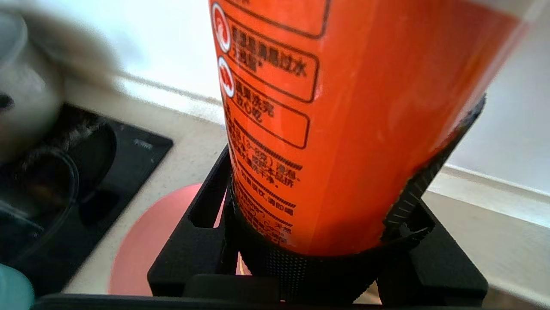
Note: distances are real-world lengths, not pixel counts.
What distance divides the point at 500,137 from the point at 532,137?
2.6 centimetres

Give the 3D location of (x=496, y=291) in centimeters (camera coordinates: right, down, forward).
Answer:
(24.2, 14.5, 30.8)

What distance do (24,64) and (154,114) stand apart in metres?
0.174

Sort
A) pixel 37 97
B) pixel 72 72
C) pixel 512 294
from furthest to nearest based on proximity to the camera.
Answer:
pixel 72 72, pixel 37 97, pixel 512 294

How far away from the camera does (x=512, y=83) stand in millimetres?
256

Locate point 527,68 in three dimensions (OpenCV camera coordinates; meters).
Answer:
(0.217, -0.078, 0.242)

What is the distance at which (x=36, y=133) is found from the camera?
42.1 centimetres

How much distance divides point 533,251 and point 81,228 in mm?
539

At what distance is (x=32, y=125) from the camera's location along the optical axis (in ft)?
1.337

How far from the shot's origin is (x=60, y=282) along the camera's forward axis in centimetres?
31.0

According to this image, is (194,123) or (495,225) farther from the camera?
(194,123)

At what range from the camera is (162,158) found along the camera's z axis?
417 millimetres

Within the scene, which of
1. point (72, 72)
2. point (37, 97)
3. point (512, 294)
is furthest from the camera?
point (72, 72)

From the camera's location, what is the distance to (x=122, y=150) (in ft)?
1.409

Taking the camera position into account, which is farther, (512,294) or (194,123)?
(194,123)

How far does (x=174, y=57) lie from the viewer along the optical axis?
0.409m

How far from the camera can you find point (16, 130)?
0.387 meters

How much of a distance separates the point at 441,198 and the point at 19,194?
22.30 inches

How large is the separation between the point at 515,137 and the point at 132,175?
471mm

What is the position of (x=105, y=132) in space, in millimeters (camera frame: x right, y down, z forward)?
(-277, -43, 452)

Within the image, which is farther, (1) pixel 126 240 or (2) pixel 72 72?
(2) pixel 72 72

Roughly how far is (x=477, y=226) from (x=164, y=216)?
1.250ft

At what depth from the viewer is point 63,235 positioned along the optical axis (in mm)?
344
